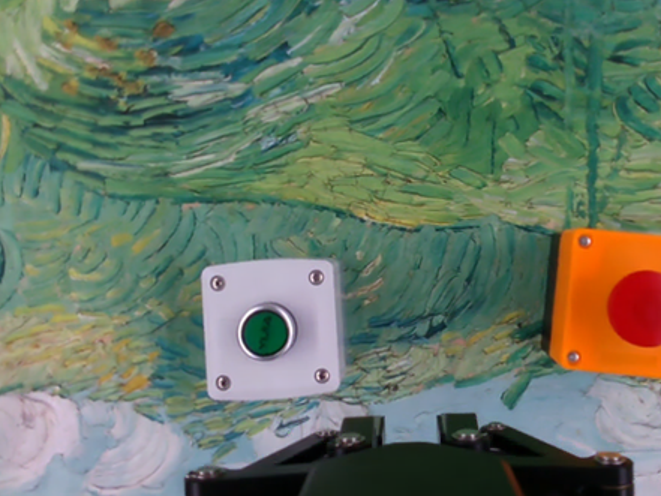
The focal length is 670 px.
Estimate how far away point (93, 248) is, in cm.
43.1
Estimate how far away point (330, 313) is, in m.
0.362
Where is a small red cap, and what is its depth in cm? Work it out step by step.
Position in the image: (645, 301)
Edges: (647, 271), (647, 346)
Span in the image = 346 − 271 = 75 px
True span ≈ 3.9 cm
Depth = focal length × true span / span in the image = 670 × 3.9 / 75 = 34.8 cm
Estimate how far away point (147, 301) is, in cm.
43.0
